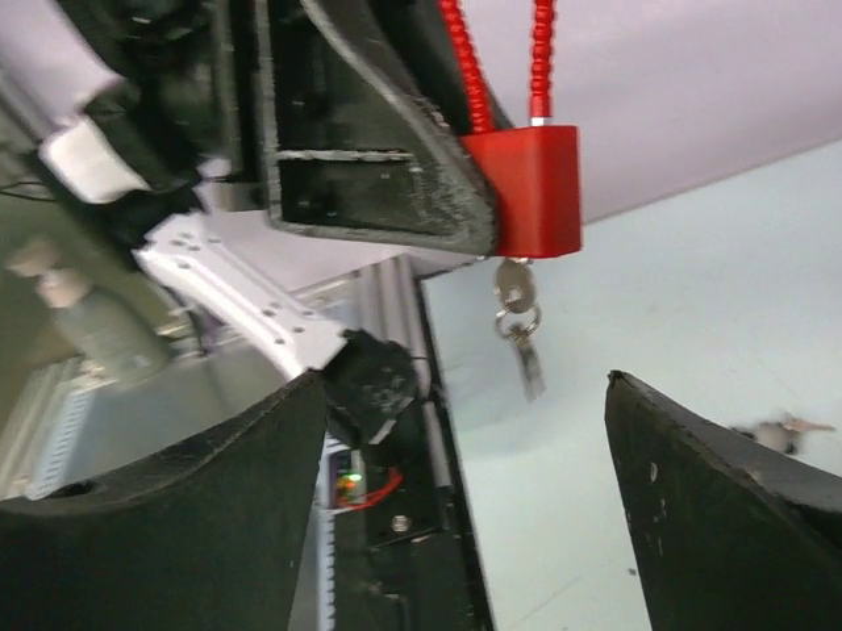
Question: How far must I translate sideways so my jaws align with the key at (x=515, y=283)?
Answer: right by 1.3 cm

Question: What depth does the camera see the key at (x=515, y=283) at?
Answer: 14.9 cm

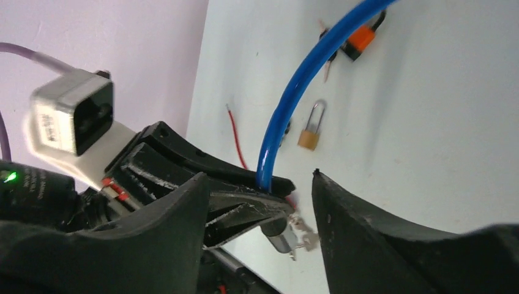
Question: How far must I translate sideways so my jaws align with the brass padlock at (x=308, y=138)?
Answer: right by 7.2 cm

Question: What depth does the camera see the brass padlock at (x=308, y=138) at?
Answer: 39.9 cm

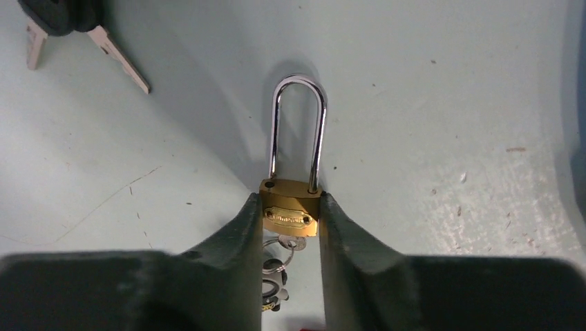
Question: How far must I translate sideways so my jaws align with the brass padlock at (x=289, y=196)?
Answer: left by 0.2 cm

Question: What depth does the camera see the brass padlock at (x=289, y=196) at?
Answer: 13.6 cm

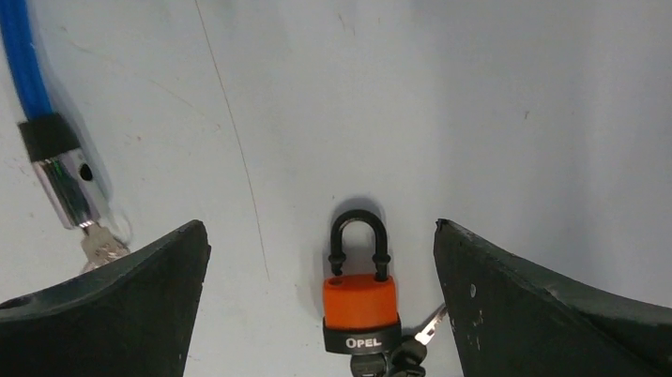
Question: How far must I translate sideways so my jaws align with the padlock at (x=361, y=329)?
Answer: right by 2.3 cm

Question: What depth does the camera see the black shackle at (x=356, y=215) at?
Answer: 22.6 cm

